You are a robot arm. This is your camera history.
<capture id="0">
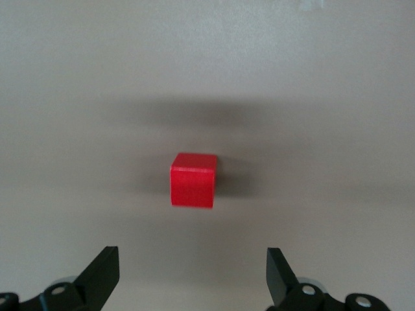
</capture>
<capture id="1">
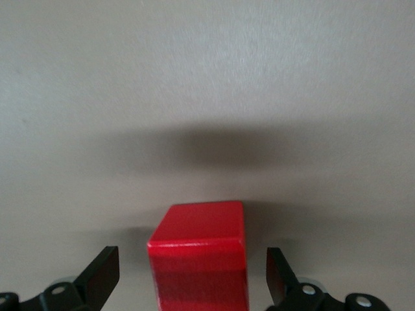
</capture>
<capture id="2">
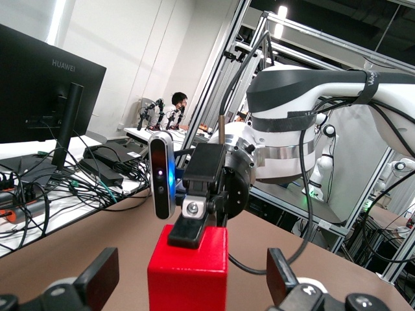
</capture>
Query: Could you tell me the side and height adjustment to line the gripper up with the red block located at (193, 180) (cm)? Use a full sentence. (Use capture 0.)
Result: Aiming the tool tip at the red block located at (193, 180) without moving forward requires 0.7 cm to the left and 3.0 cm up.
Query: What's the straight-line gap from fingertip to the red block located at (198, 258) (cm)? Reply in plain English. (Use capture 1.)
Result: Distance from the fingertips to the red block located at (198, 258): 4.8 cm.
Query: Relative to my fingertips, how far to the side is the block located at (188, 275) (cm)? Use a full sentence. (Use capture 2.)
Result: The lateral move that lines the hand up with the block located at (188, 275) is 0.4 cm to the left.
